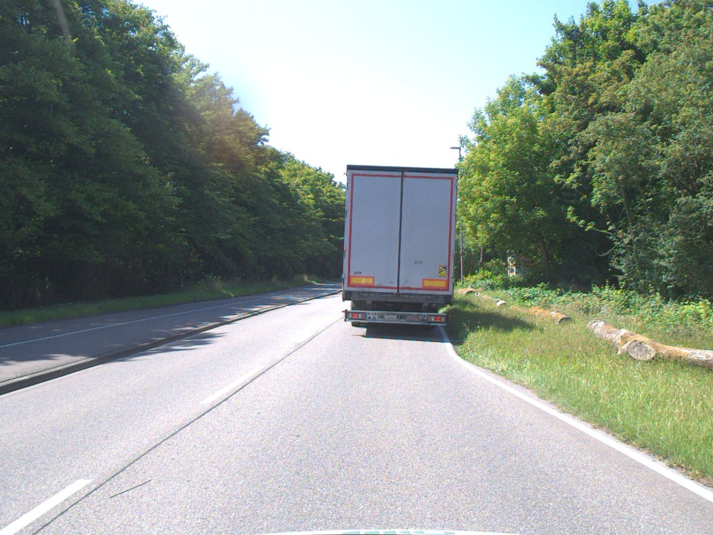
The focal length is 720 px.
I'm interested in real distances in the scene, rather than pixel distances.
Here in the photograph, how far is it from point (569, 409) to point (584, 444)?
1.51 meters

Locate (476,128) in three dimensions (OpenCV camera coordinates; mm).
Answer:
(6079, -6746, 36481)

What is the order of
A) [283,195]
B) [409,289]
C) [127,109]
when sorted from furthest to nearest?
[283,195] > [127,109] > [409,289]

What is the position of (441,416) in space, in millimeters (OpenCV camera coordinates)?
(898, 1494, 7582)

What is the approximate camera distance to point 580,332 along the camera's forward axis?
15.0 metres

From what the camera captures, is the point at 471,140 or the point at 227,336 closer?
the point at 227,336

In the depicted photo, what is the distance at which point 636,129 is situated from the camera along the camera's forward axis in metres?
22.6

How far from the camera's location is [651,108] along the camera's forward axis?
22704mm

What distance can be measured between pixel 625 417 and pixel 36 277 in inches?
1145

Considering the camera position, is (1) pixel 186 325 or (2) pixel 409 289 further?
(1) pixel 186 325

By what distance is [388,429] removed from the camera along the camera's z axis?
6.91m

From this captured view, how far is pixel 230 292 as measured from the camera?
41018 mm

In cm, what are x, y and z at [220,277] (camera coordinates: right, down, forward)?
(-786, 56, 4151)

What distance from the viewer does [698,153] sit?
20035 millimetres

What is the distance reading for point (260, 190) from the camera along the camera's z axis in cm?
5509

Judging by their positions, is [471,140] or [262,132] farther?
[262,132]

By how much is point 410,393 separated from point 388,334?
7589 millimetres

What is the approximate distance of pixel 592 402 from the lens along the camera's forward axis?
7.62 m

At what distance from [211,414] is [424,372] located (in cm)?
418

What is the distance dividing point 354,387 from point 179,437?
309 cm

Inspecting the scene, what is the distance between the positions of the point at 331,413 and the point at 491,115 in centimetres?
2997

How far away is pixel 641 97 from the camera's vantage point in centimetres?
2216

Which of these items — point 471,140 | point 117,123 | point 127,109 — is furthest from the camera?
point 471,140
